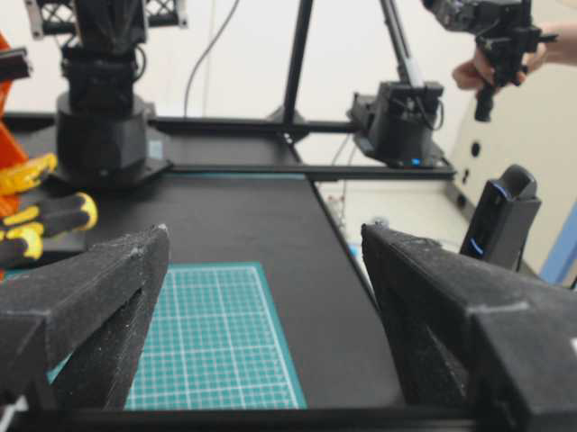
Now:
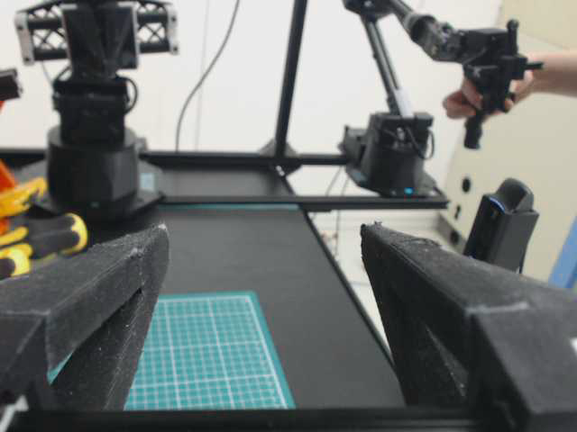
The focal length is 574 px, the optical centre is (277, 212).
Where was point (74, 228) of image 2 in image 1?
[84, 207]
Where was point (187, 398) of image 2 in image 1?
[193, 367]
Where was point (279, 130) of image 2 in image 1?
[287, 96]
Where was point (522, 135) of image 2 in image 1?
[534, 100]
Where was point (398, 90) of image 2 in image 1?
[408, 58]
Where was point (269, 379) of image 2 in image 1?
[272, 350]
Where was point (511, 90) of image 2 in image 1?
[524, 63]
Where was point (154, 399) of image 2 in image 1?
[162, 367]
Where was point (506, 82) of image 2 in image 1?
[518, 55]
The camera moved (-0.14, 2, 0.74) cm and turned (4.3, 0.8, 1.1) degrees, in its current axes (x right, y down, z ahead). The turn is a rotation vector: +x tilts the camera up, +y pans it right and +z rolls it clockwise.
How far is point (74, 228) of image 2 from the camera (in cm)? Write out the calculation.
In image 1: (84, 207)
Lens distortion: small
With the camera's turn undone = (84, 207) rotated by (-4.3, -0.8, -1.1) degrees = (75, 254)
Disparity in y = 254 - 228 = 26 px
Pixels from centre = 254 - 212 = 42 px
Depth = (focal length * move down - pixels from centre * move ahead) / disparity = (574 * 2 - 42 * 0.74) / 26 = (1148 - 31.08) / 26 = 1116.92 / 26 = 43.0 cm
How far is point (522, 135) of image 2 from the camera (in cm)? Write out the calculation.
In image 1: (534, 100)
Lens distortion: small
With the camera's turn undone = (534, 100) rotated by (-4.3, -0.8, -1.1) degrees = (520, 140)
Disparity in y = 140 - 135 = 5 px, too small to triangulate
Estimated depth: about 214.8 cm
